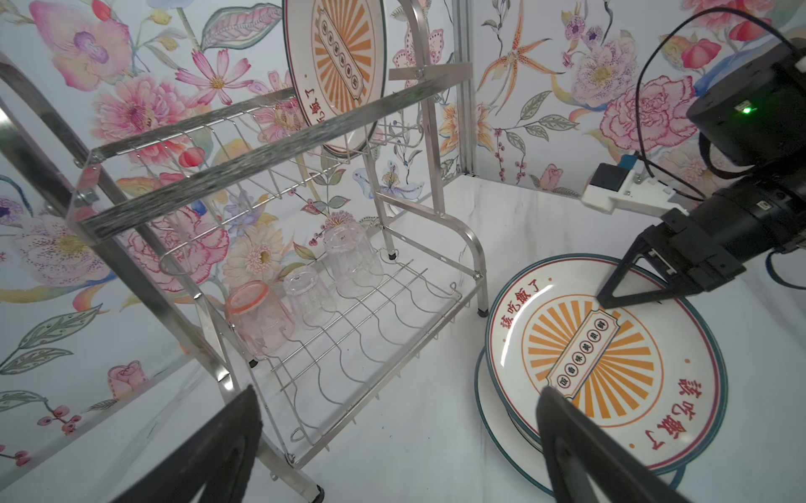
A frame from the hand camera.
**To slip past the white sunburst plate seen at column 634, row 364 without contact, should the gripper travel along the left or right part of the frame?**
left

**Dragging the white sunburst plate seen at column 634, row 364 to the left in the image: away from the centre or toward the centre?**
toward the centre

